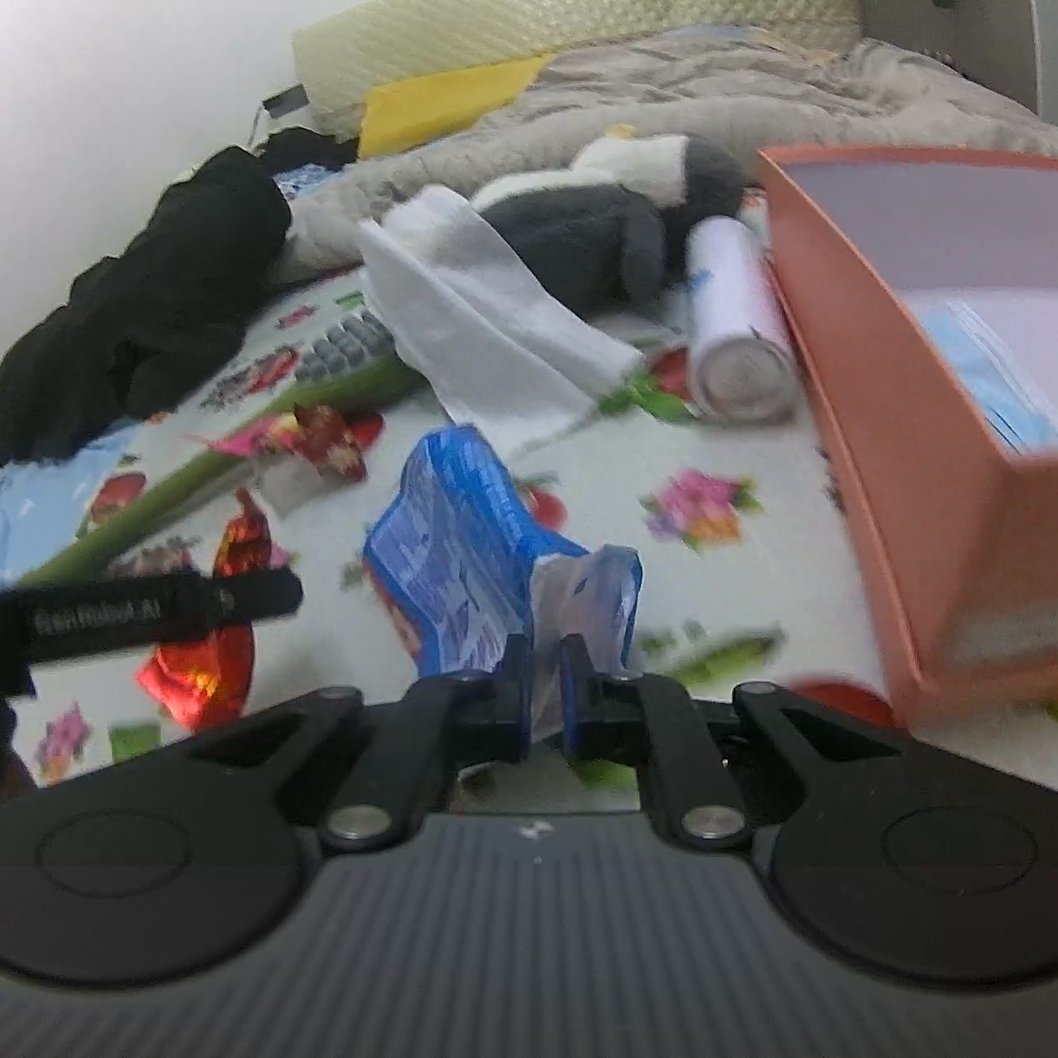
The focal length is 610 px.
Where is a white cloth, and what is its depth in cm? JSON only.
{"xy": [481, 318], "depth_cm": 35.1}
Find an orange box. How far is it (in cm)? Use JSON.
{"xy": [937, 424], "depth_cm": 13.8}
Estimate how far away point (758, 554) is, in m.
0.260
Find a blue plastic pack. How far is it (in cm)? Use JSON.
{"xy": [465, 538], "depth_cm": 17.7}
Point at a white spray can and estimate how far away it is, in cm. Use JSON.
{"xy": [733, 334], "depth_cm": 29.5}
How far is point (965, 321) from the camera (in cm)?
31.8
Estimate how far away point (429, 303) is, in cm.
36.1
